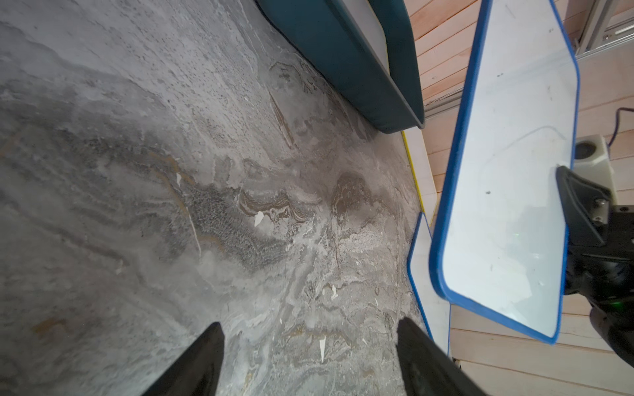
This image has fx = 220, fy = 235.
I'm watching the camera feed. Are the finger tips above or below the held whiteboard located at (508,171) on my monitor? below
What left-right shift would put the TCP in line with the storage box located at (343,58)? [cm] right by 3.5 cm
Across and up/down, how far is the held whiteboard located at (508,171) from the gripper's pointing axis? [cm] right by 14.2 cm / up by 3.5 cm
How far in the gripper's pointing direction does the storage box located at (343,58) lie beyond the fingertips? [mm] about 220 mm
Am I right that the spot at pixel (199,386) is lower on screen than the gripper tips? yes
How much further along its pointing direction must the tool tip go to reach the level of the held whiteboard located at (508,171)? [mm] about 90 mm
